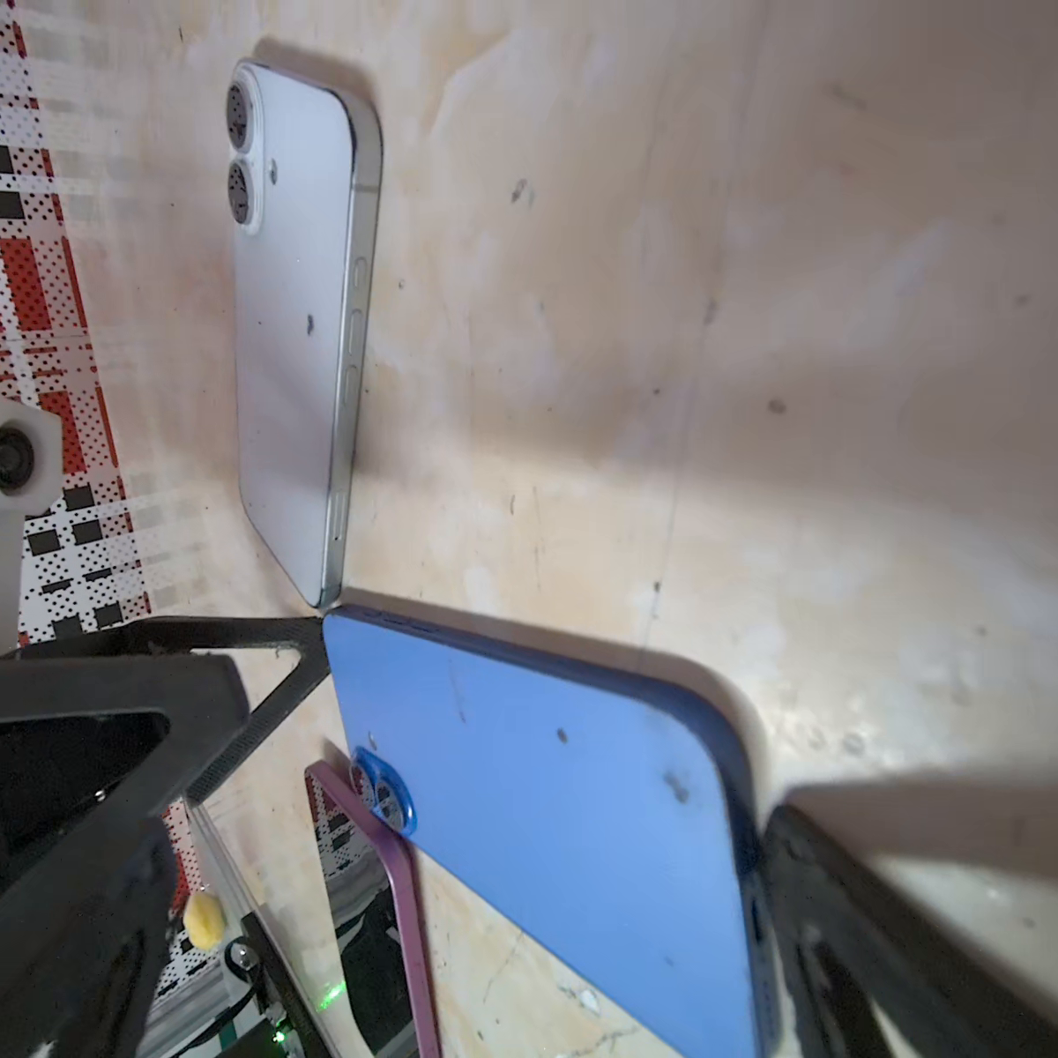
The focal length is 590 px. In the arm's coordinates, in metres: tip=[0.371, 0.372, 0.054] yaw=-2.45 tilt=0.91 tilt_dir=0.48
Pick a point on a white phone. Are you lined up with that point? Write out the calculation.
White phone: at (303, 130)
Where the gripper would land if lowered straight down: (595, 756)
Error right in the image: about -0.091 m
Error up in the image: about 0.117 m
Image right, in the arm's axes = (cos(yaw), sin(yaw)) = (cos(-2.45), sin(-2.45)) = (-0.770, -0.638)
Image up, in the arm's axes = (-sin(yaw), cos(yaw)) = (0.638, -0.770)
Move = error right * image right + error up * image up = -0.091 * (-0.770, -0.638) + 0.117 * (0.638, -0.770) = (0.145, -0.032) m
Goal = tip + move = (0.371, 0.372) + (0.145, -0.032) = (0.516, 0.340) m
Length of the move = sqrt(0.145^2 + (-0.032)^2) = 0.148 m
Lined up (within 0.02 m)? 0.148 >= 0.02, so no
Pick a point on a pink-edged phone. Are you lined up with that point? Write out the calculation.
Pink-edged phone: at (362, 853)
Where the gripper would land if lowered straight down: (595, 756)
Error right in the image: about -0.099 m
Error up in the image: about -0.100 m
Image right, in the arm's axes = (cos(yaw), sin(yaw)) = (cos(-2.45), sin(-2.45)) = (-0.770, -0.638)
Image up, in the arm's axes = (-sin(yaw), cos(yaw)) = (0.638, -0.770)
Move = error right * image right + error up * image up = -0.099 * (-0.770, -0.638) + (-0.100) * (0.638, -0.770) = (0.012, 0.140) m
Goal = tip + move = (0.371, 0.372) + (0.012, 0.140) = (0.383, 0.512) m
Length of the move = sqrt(0.012^2 + 0.140^2) = 0.141 m
Lined up (within 0.02 m)? 0.141 >= 0.02, so no
